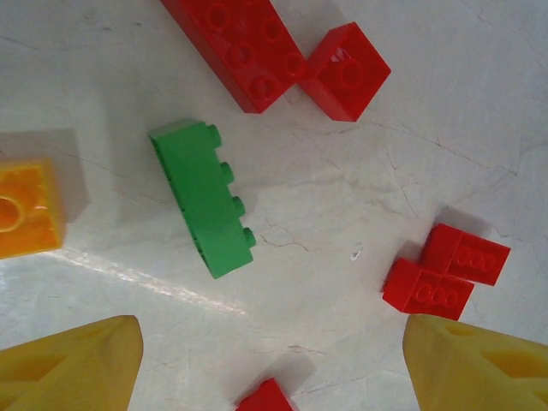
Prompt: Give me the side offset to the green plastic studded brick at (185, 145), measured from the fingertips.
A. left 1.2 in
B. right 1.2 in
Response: A

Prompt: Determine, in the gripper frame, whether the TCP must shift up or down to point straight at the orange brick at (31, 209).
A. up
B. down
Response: A

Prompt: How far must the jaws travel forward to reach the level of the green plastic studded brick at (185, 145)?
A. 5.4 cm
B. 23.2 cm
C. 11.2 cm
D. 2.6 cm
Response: A

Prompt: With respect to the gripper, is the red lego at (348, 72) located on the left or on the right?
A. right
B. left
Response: A

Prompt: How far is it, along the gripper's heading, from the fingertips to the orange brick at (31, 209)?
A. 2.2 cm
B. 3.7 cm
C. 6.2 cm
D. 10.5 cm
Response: B

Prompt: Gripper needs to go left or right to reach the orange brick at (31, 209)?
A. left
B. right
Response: A

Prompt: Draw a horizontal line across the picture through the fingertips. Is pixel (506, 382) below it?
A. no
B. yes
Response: B

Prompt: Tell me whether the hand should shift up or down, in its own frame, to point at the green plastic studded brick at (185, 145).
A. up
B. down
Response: A

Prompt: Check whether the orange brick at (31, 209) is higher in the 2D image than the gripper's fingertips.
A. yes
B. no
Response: A

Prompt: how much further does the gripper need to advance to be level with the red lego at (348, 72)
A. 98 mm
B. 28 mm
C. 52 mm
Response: A

